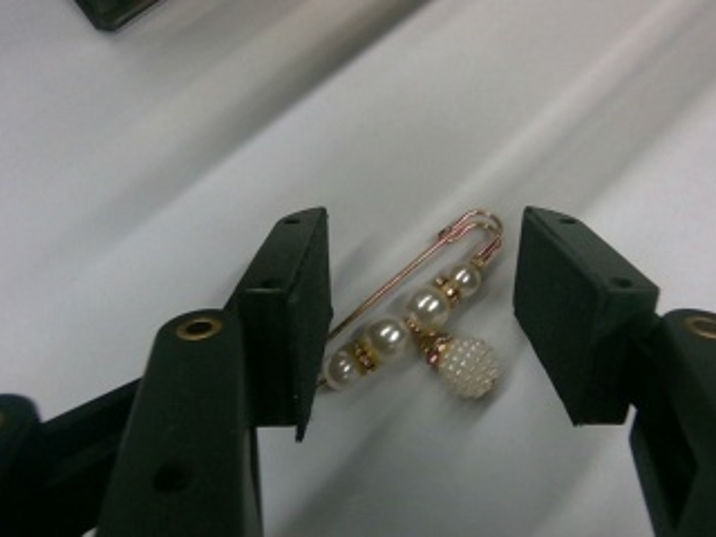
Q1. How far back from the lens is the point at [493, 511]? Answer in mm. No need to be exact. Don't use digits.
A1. Ninety-three millimetres

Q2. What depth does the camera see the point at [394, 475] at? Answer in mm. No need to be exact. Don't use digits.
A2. Ninety-six millimetres

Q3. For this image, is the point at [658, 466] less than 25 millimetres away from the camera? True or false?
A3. False

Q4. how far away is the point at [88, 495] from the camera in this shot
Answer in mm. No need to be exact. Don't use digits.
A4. Sixty-five millimetres

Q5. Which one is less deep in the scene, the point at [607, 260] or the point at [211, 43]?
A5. The point at [607, 260]

